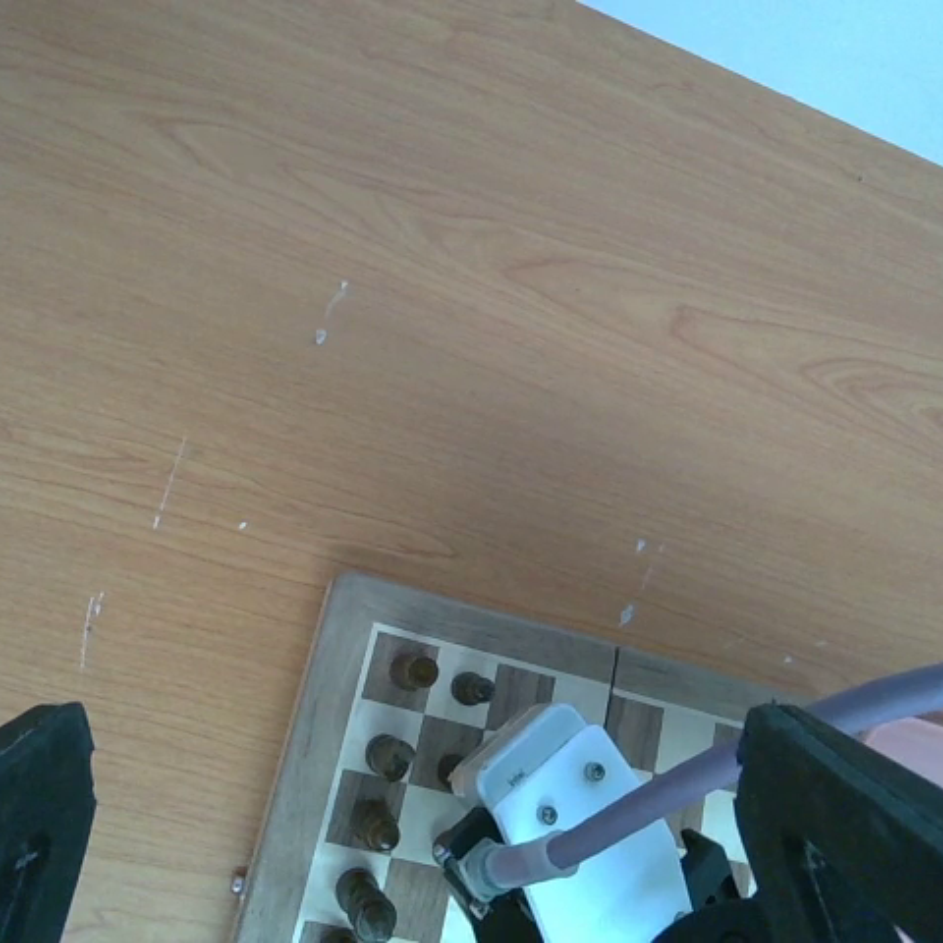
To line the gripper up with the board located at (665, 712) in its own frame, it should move 122 millimeters right and 191 millimeters down.
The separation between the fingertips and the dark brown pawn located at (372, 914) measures 236 millimeters.
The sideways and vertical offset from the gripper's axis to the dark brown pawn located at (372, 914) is 16 millimeters left and 202 millimeters down.
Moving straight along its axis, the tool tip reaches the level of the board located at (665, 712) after 220 millimeters.
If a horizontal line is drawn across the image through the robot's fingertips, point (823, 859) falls below it.
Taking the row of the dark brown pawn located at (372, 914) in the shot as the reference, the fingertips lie above it.
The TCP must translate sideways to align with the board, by 122 millimeters right.
